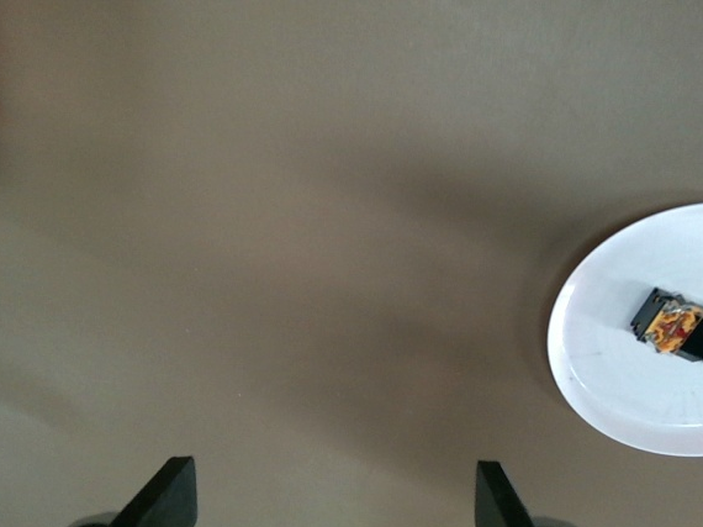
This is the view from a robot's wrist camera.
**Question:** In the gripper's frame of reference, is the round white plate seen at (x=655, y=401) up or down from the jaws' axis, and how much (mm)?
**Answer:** Down 37 millimetres

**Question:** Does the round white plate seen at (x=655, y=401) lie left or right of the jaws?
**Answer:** Right

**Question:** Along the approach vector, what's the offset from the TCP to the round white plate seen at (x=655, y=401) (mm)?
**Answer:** 177 millimetres

